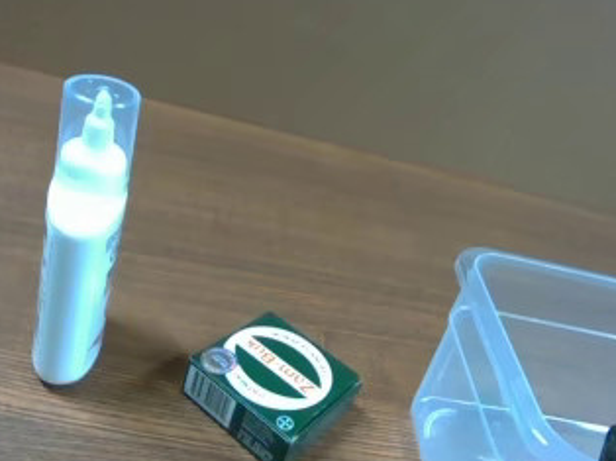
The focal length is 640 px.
The small green box: how wide?
Answer:
6.6cm
Let me know the depth of the small green box.
Answer:
29.8cm
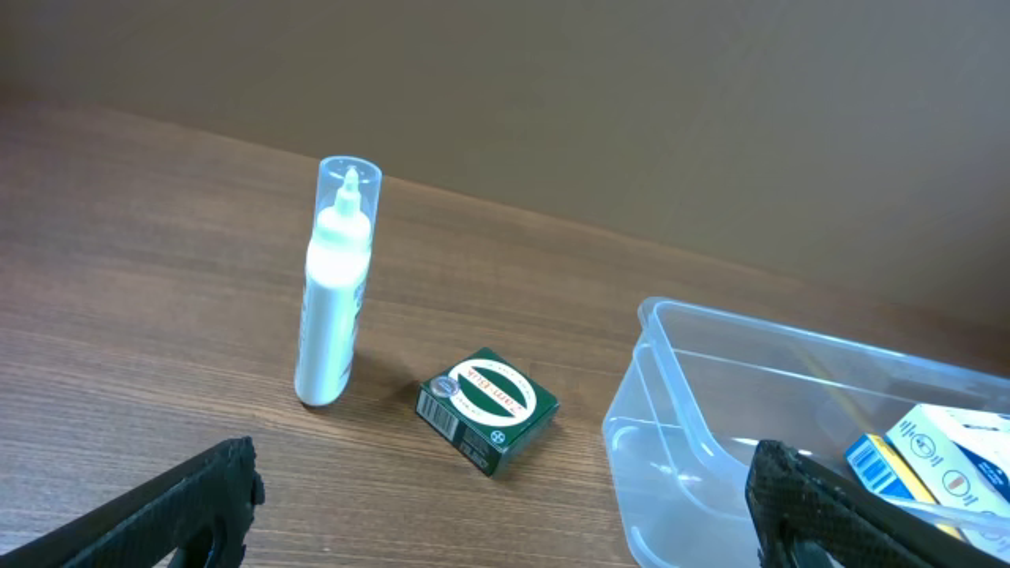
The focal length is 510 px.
Let me know the depth of the small green box.
Answer:
29.7cm
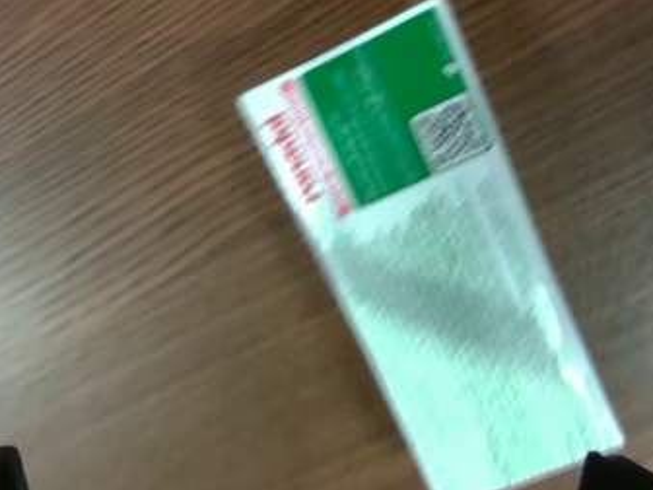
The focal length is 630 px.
Let me know the depth of the white-and-green carton.
Answer:
14.5cm
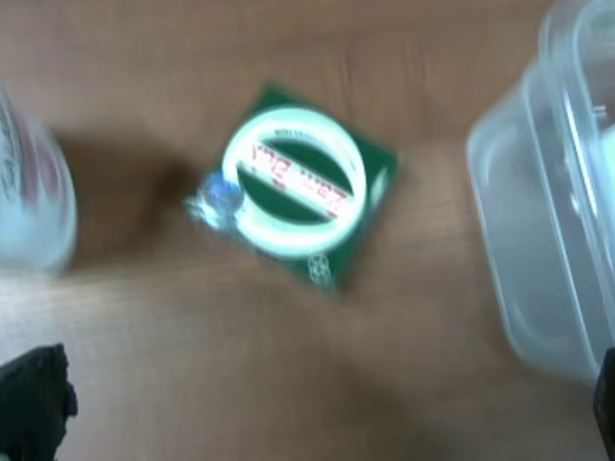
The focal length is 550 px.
Let me know the depth of the small green box located at x=292, y=194.
Answer:
21.2cm
